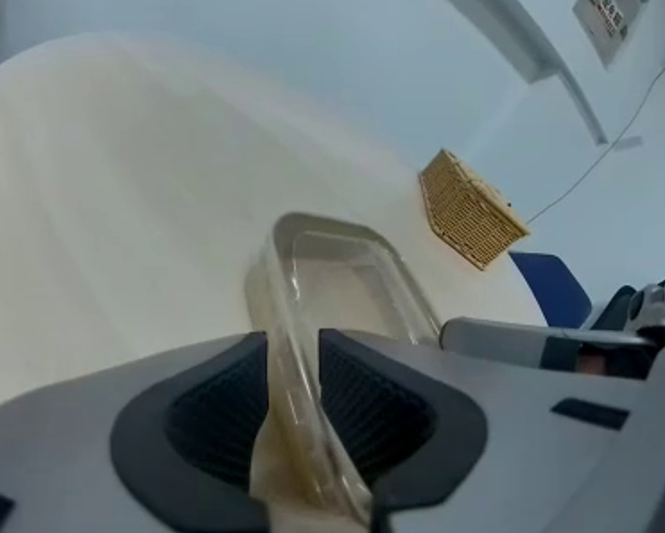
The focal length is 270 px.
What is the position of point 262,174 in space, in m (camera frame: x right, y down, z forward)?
(-0.071, -0.093, 0.257)

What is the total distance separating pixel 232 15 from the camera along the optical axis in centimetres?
67.3

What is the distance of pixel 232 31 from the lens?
71.8 centimetres

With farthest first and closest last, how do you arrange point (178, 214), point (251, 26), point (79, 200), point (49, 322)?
1. point (251, 26)
2. point (178, 214)
3. point (79, 200)
4. point (49, 322)

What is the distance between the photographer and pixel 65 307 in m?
0.096

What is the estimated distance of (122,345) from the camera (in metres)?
0.108

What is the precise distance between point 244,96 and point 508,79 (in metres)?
1.328

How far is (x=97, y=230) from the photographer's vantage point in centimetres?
12.3

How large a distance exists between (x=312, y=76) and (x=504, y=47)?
90.8cm

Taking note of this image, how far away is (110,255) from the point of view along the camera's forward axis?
0.123 meters

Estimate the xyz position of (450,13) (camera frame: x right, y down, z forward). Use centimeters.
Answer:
(53.5, -97.7, 77.1)

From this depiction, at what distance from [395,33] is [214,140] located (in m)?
1.044

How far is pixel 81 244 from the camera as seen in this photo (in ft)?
0.372

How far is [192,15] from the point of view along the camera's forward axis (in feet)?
2.086

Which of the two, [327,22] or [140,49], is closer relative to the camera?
[140,49]

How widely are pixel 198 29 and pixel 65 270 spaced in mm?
1120

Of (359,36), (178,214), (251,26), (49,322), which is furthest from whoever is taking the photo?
(359,36)

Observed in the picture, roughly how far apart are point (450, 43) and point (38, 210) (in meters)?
1.363

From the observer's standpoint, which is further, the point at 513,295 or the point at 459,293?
the point at 513,295

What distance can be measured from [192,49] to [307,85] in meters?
0.652

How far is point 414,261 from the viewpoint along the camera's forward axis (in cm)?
33.0

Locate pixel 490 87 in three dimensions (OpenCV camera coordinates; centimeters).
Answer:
(78.6, -79.5, 103.2)

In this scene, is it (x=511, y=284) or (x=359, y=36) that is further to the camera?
(x=359, y=36)
